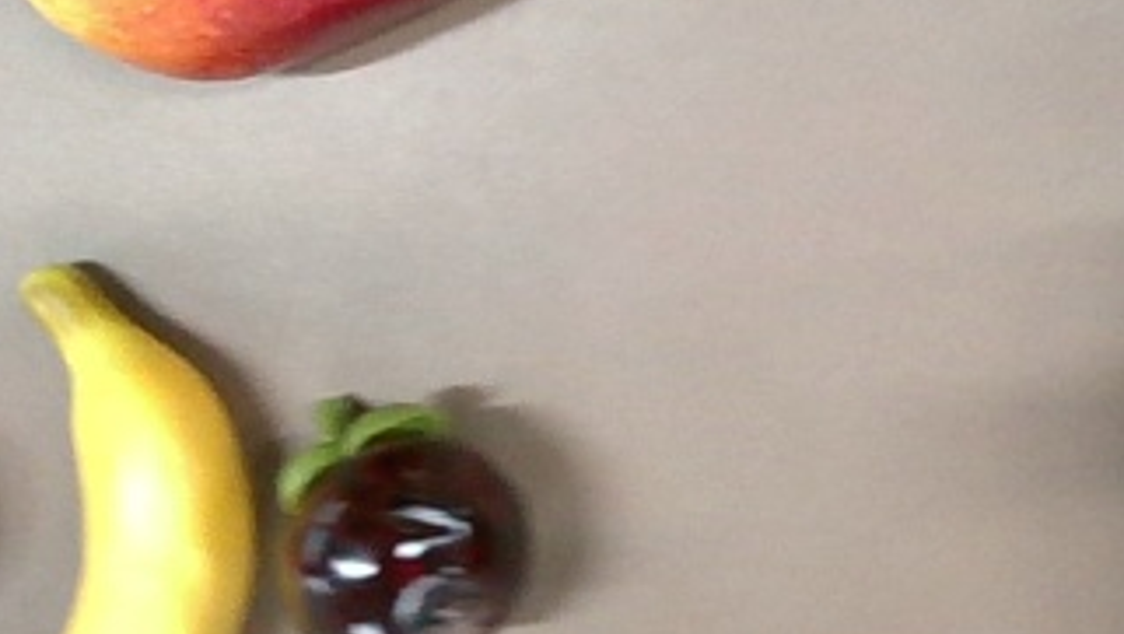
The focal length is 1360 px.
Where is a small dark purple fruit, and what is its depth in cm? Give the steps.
Pixel: (400, 555)
Edge pixels: (281, 539), (526, 539)
Apparent span = 526 - 281 = 245 px
Actual span ≈ 5.7 cm
Distance = focal length · actual span / apparent span = 1360 · 5.7 / 245 = 31.6 cm
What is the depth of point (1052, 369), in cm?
33.3
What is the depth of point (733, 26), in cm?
31.9
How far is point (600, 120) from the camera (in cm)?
32.9
